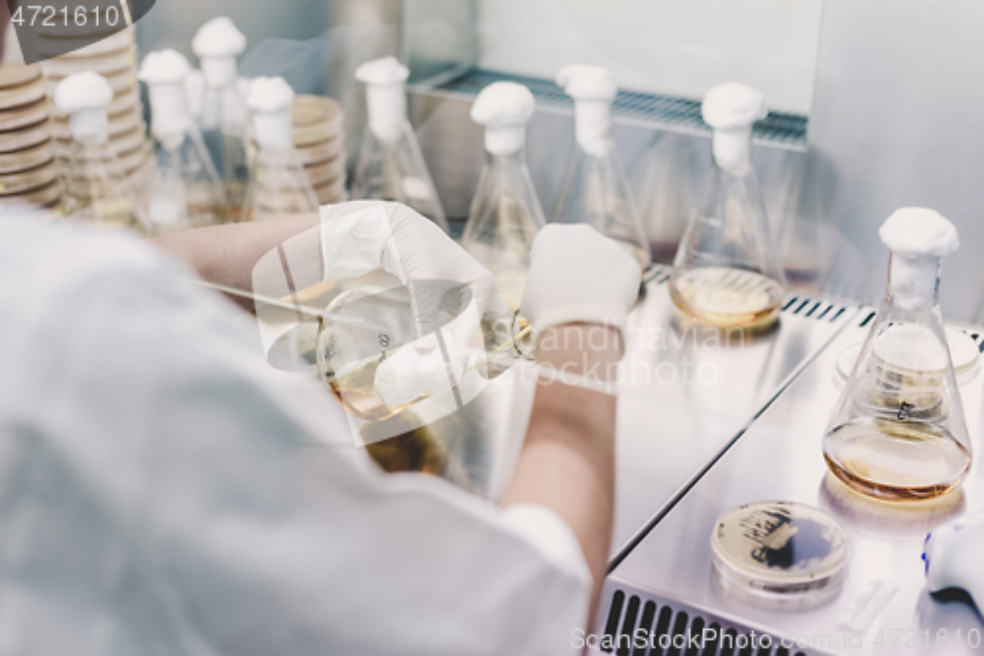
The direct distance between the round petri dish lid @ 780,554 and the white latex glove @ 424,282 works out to 28.0 cm.
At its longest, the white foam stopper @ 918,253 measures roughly 6.1 cm.
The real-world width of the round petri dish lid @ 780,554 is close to 8.1 cm.
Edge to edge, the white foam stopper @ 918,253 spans 4.4 cm.
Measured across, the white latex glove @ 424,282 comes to 9.5 cm.
